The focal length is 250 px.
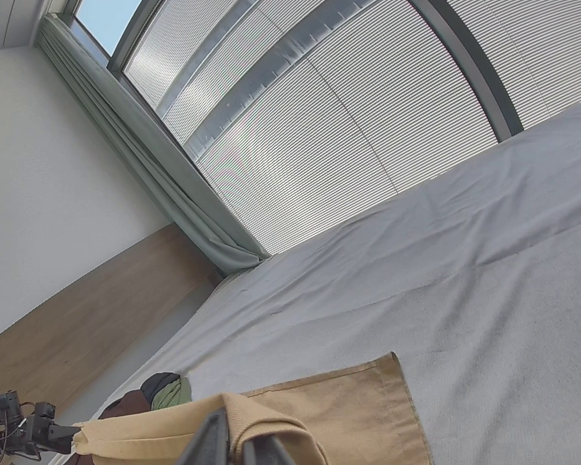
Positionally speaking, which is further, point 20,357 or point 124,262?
point 124,262

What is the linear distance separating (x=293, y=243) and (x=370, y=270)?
79.0 cm

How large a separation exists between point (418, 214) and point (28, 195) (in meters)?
1.604

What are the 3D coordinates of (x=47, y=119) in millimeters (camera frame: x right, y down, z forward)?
(-1387, -786, 1010)

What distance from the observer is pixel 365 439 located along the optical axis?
0.202m

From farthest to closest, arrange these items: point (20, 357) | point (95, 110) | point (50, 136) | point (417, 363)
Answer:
point (95, 110) → point (50, 136) → point (20, 357) → point (417, 363)

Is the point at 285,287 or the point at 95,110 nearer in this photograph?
the point at 285,287

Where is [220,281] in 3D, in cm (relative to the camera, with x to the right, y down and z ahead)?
(-42.2, 29.1, 144.3)

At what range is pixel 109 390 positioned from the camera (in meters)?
0.677

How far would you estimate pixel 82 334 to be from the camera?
2.338 feet

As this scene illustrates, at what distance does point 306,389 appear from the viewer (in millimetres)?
314

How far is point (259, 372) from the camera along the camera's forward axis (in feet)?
1.398

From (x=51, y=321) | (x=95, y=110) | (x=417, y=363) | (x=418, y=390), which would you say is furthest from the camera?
(x=95, y=110)

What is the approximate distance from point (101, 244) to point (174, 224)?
0.463 metres

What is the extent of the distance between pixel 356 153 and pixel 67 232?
1392 millimetres

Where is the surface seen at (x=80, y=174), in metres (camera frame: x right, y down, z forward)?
(-1.117, -0.380, 1.057)

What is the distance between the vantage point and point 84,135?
1.178 meters

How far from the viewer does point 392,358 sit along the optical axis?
0.954 feet

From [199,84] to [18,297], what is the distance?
4.484 ft

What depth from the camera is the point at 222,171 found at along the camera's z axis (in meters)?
1.321

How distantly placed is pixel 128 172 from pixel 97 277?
737 mm

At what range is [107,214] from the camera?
109.5 centimetres

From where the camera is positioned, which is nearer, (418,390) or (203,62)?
(418,390)
